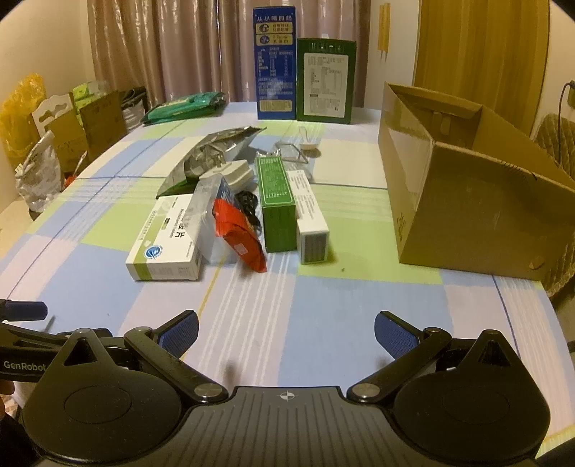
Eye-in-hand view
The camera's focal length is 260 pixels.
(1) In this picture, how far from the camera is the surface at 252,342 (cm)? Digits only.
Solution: 19.9
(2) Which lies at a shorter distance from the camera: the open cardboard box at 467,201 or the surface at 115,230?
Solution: open cardboard box at 467,201
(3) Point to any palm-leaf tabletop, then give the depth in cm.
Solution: no palm-leaf tabletop in view
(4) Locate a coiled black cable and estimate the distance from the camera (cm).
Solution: not in frame
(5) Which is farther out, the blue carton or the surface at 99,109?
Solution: surface at 99,109
